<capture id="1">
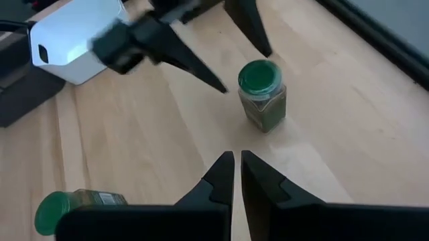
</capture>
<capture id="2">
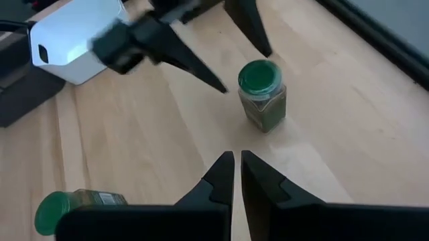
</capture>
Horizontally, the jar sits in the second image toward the left.
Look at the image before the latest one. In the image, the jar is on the left.
